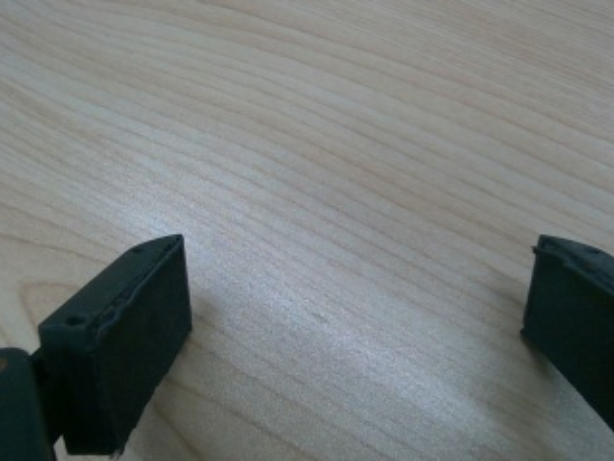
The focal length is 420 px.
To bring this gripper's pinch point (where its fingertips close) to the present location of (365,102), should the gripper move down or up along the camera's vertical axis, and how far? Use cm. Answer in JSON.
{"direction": "up", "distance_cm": 4.8}

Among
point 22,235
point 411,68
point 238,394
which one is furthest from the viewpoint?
point 411,68

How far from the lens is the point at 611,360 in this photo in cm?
6.3

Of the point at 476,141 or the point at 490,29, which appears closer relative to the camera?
the point at 476,141

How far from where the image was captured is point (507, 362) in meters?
0.10

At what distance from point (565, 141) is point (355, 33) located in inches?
3.13

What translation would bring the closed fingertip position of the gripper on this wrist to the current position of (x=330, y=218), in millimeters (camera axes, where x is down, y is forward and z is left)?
(-10, 2, 6)

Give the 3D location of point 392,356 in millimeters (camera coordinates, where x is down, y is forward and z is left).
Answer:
(29, 96, -20)

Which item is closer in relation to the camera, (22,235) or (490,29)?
(22,235)

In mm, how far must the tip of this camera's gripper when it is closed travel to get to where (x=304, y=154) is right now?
34

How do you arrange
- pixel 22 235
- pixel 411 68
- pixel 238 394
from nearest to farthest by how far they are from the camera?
pixel 238 394
pixel 22 235
pixel 411 68

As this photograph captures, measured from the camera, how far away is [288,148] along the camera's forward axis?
0.413ft

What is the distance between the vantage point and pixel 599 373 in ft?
0.21

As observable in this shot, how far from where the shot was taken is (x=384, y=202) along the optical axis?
116mm

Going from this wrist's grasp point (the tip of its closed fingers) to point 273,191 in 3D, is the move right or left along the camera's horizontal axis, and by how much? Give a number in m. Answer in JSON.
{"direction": "left", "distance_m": 0.022}

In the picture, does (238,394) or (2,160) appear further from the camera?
(2,160)

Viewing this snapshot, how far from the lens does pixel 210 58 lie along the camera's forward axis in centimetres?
14.5

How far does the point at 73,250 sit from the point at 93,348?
0.06 meters

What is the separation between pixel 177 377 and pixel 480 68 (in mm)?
133

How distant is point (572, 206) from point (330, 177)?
0.07 meters

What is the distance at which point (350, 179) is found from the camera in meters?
0.12

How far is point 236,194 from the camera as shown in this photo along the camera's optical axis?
11.8cm

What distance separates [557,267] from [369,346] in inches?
1.74

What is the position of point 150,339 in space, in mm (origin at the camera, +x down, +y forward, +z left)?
(19, 73, 27)

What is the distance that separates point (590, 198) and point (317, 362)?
8.9cm

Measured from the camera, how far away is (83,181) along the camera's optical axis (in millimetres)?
122

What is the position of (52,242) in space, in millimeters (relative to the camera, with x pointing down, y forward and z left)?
(3, 113, 67)
